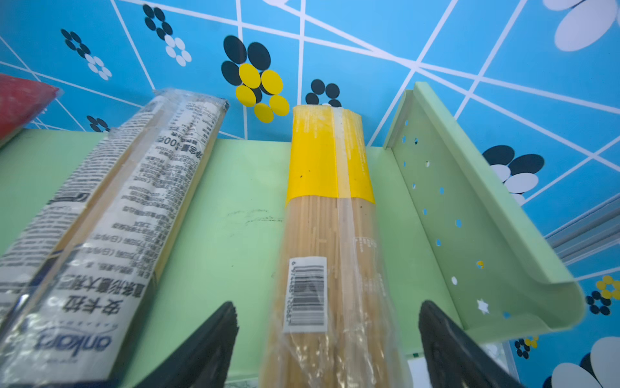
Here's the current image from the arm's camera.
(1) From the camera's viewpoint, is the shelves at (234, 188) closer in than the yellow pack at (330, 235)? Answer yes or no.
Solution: No.
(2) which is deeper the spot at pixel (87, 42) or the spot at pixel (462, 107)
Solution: Looking at the spot at pixel (87, 42) and the spot at pixel (462, 107), the one further back is the spot at pixel (87, 42).
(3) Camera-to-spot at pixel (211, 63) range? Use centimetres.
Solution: The camera sees the spot at pixel (211, 63) at a depth of 32 cm.
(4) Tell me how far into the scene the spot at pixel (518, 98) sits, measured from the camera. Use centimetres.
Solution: The distance between the lens and the spot at pixel (518, 98) is 27 cm.
